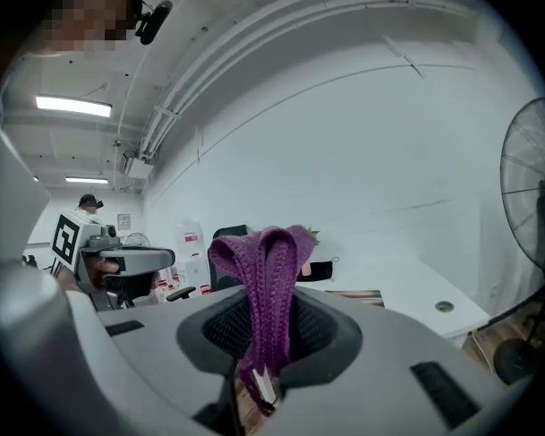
far object the spot at pixel (x=327, y=266) vs the spot at pixel (x=289, y=116): the spot at pixel (x=289, y=116)
far object the spot at pixel (x=167, y=159) vs the spot at pixel (x=298, y=109): the spot at pixel (x=167, y=159)
measured depth of the spot at pixel (x=364, y=160): 28 in
distance camera to the spot at pixel (x=347, y=264): 31 in
the spot at pixel (x=350, y=221) depth value: 31 in
